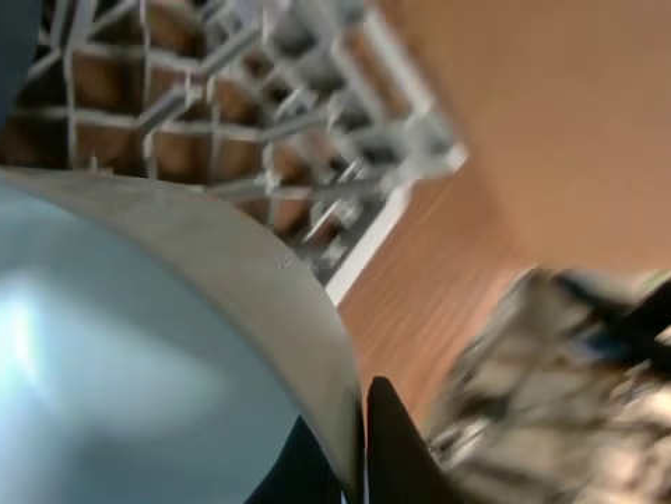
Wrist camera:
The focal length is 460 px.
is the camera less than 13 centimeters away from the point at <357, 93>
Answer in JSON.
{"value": false}

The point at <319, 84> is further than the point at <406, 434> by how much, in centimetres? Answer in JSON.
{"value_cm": 23.4}

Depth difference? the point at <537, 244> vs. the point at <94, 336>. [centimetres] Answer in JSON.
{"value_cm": 36.1}

